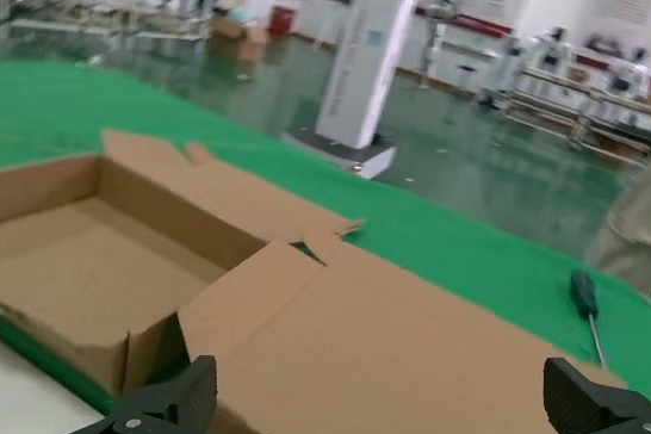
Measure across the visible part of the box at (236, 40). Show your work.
Physical size ~ 64.0 cm
Opposite edges: (212, 34), (263, 48)
Apparent size = sqrt((263 - 212)**2 + (48 - 34)**2) = 53 px
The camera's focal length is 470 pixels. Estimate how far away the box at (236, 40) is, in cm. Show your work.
Depth = focal length * physical size / apparent size = 470 * 64.0 / 53 = 567.5 cm
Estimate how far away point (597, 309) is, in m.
0.593
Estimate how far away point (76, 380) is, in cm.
31.4
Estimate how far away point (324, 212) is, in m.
0.660
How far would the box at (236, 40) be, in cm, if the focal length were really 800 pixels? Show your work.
Depth = focal length * physical size / apparent size = 800 * 64.0 / 53 = 966.0 cm
